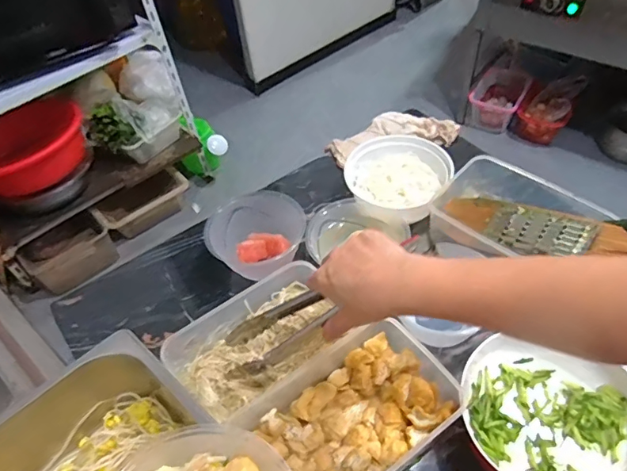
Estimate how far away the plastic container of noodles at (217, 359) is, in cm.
60.8
